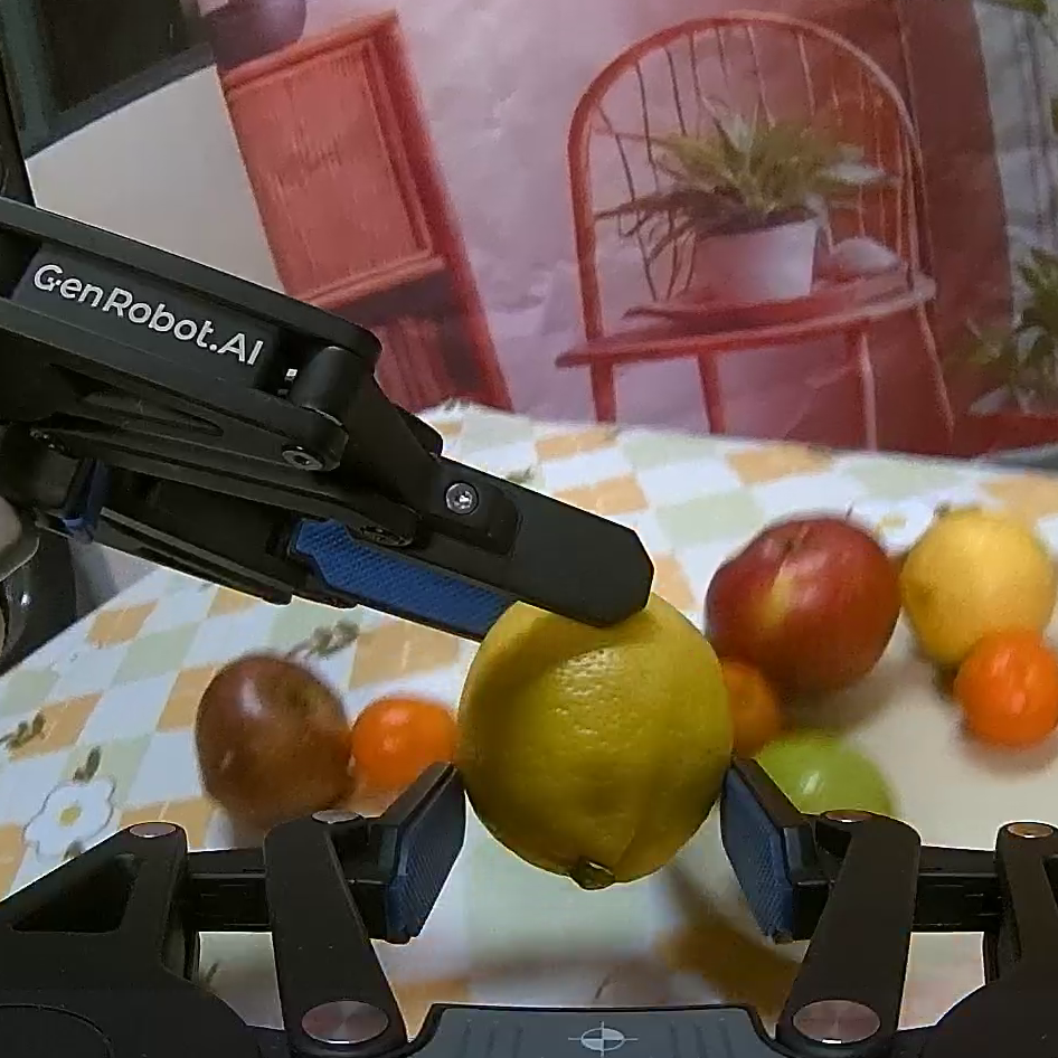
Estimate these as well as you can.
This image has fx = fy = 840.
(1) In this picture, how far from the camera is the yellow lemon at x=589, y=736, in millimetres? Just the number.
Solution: 127
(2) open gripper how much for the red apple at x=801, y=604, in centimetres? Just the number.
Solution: 5.9
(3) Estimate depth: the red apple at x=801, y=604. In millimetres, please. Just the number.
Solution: 256
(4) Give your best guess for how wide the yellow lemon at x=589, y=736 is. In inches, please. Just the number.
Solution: 1.8
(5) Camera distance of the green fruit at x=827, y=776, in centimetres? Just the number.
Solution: 19.7
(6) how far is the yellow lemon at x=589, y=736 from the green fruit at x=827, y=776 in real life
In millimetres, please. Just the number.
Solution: 94
